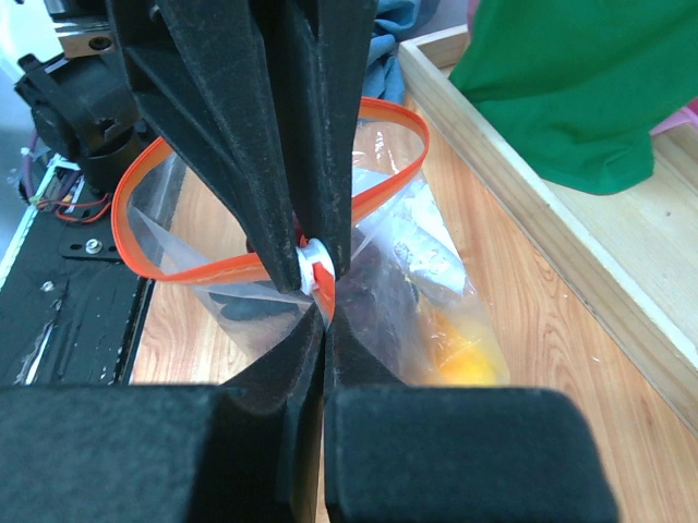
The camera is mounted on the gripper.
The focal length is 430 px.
the spot at 442,141 depth estimate	50.5 cm
the spot at 604,234 distance from the spot at 151,472	51.2 cm
camera-to-spot at 661,63 distance	39.3 cm
the spot at 321,238 z-depth	12.2 cm
sensor-to-spot at 151,472 distance	3.0 cm
the spot at 604,234 observed depth	44.9 cm
spatial distance the spot at 442,141 to the spot at 629,218	22.4 cm
the spot at 692,122 camera distance	47.4 cm
